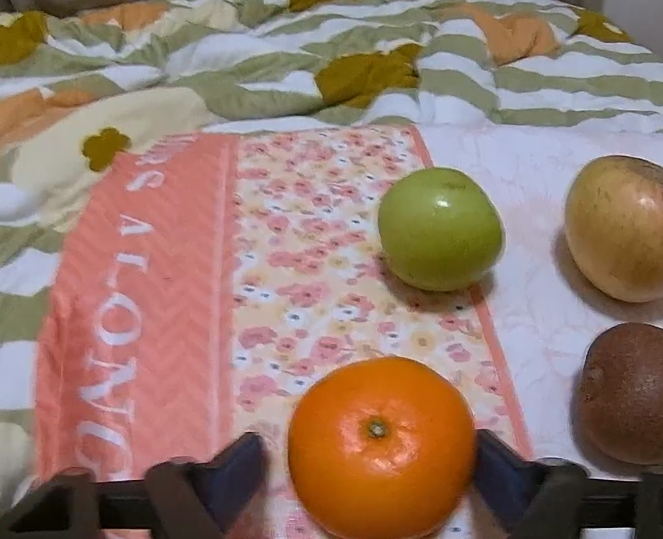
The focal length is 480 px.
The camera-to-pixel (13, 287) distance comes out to 47.4 cm.
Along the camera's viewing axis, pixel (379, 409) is 12.8 cm out.
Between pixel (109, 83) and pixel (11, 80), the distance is 21.0 cm.
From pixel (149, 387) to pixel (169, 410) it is 1.4 cm.
